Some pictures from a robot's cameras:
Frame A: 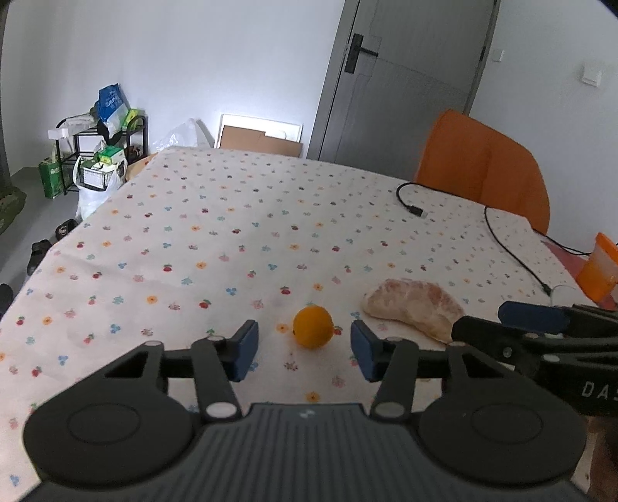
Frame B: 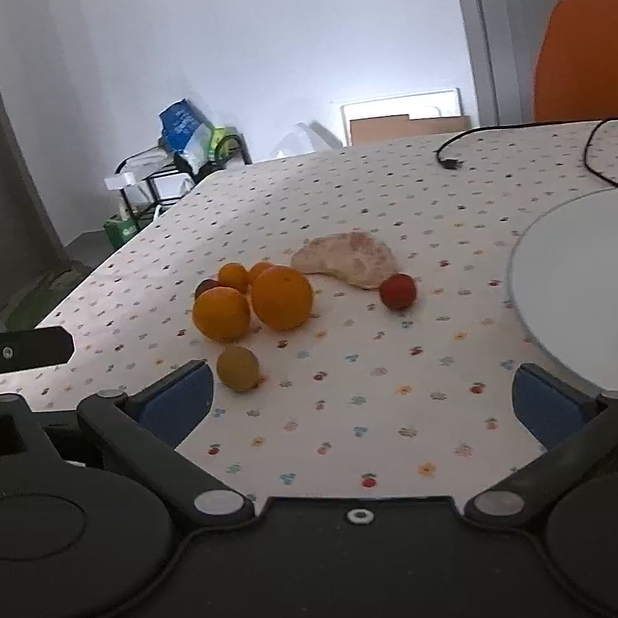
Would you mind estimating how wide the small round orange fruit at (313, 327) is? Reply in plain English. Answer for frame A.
A gripper closing on the small round orange fruit at (313, 327) needs an opening of about 0.025 metres.
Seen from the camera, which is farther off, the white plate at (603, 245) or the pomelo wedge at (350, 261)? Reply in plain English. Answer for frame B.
Between the white plate at (603, 245) and the pomelo wedge at (350, 261), the more distant from the lens is the pomelo wedge.
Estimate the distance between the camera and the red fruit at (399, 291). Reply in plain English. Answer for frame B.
The estimated depth of the red fruit at (399, 291) from the camera is 0.301 metres.
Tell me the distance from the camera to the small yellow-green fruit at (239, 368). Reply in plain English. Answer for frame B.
The estimated depth of the small yellow-green fruit at (239, 368) from the camera is 0.266 metres.
